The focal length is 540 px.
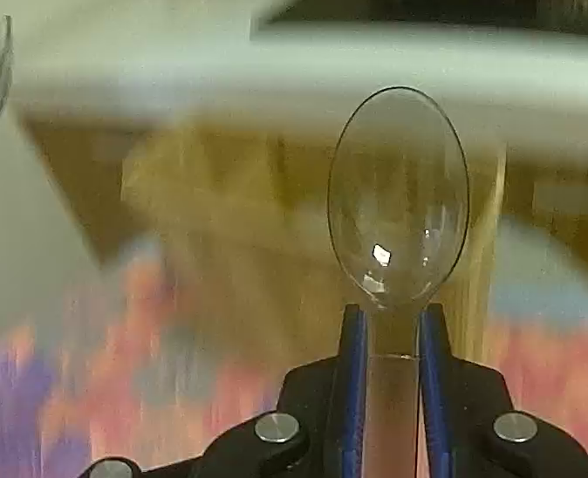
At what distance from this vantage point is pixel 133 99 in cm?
51.2

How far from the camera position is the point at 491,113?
1.176 ft

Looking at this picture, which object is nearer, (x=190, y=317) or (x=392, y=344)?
(x=392, y=344)

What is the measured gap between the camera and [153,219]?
0.933ft

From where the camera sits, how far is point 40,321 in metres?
0.424

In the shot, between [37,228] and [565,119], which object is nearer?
[565,119]

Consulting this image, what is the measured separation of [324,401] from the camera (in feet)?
0.293

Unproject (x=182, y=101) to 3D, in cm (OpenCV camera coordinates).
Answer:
(-10.7, -12.5, 48.4)

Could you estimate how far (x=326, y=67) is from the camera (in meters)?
0.414

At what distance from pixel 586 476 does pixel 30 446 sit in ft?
1.241

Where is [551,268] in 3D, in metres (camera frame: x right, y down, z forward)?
(0.185, 0.024, 0.357)

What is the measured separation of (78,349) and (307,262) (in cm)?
25.1

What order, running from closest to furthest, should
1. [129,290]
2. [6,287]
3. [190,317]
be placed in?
[190,317] < [129,290] < [6,287]

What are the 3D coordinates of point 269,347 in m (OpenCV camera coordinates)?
(-0.016, 0.066, 0.321)

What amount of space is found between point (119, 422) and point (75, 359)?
2.93 inches

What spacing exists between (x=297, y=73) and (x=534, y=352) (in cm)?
27.6

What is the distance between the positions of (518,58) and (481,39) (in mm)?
48

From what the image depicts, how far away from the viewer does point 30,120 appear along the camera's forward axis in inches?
25.18

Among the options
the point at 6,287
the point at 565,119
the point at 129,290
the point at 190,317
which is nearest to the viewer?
the point at 565,119

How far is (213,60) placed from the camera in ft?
1.560

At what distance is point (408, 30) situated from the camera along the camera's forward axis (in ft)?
1.452

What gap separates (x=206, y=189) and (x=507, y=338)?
212 mm
